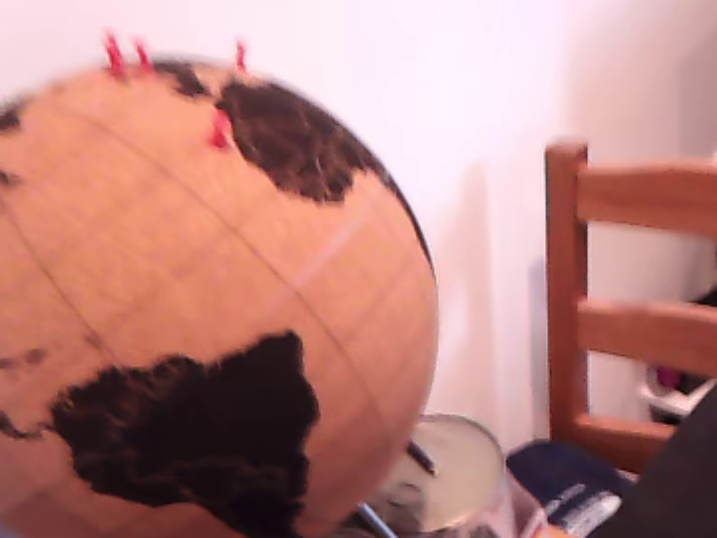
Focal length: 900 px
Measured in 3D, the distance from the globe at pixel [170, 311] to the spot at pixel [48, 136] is 8.1cm.
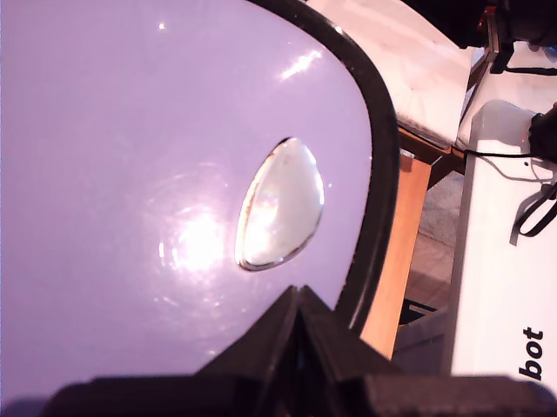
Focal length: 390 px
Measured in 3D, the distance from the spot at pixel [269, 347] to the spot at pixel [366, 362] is 2.2cm.
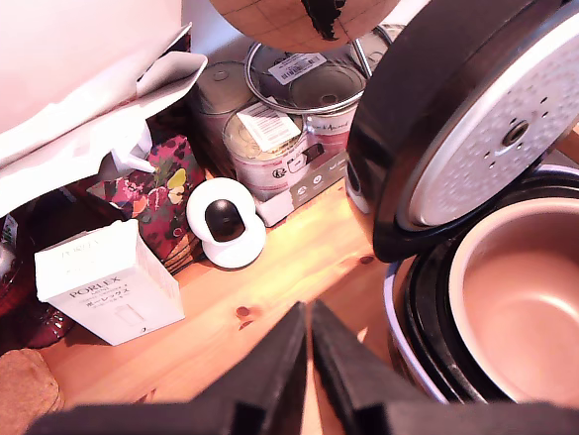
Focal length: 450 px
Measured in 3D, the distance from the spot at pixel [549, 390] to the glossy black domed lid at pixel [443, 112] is 27.8cm.
